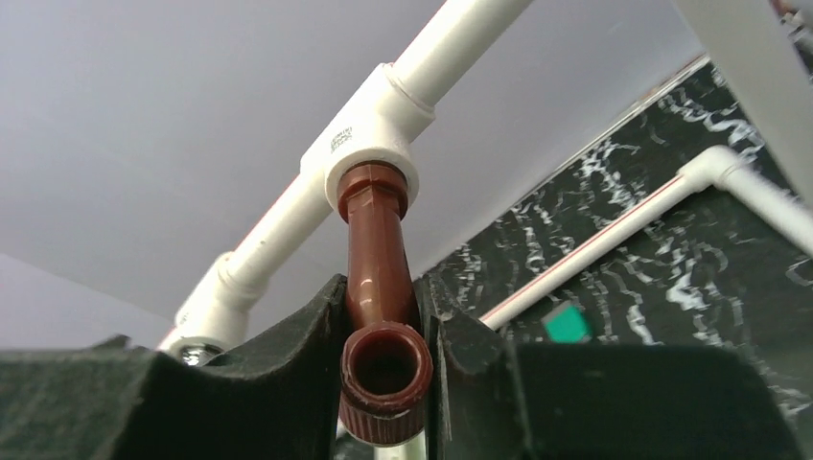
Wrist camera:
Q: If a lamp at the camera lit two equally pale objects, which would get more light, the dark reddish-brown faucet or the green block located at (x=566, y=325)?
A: The dark reddish-brown faucet
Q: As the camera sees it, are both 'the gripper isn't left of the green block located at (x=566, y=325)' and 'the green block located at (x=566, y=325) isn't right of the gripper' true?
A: No
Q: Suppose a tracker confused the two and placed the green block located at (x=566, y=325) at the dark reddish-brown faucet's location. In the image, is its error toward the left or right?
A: Left
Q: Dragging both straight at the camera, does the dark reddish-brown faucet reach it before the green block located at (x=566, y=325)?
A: Yes
